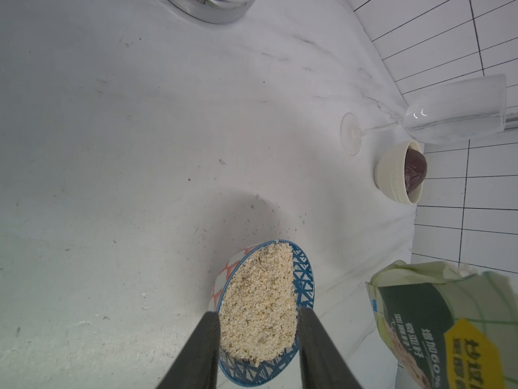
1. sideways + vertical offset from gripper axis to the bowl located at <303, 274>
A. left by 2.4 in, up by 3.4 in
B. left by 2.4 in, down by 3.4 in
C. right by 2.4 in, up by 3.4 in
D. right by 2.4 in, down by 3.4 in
D.
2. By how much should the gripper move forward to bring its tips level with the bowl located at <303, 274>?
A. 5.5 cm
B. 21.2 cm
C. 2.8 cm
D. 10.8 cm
D.
